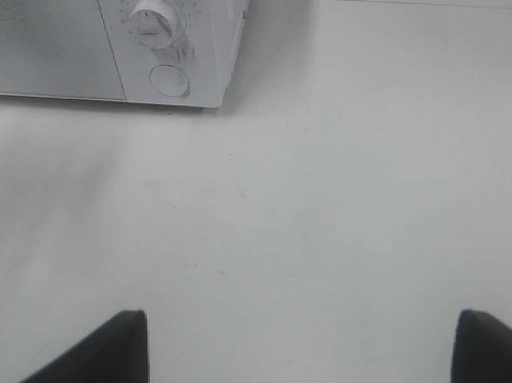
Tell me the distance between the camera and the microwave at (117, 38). 46.5 cm.
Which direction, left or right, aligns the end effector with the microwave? Left.
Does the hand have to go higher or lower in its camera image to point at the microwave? Up.
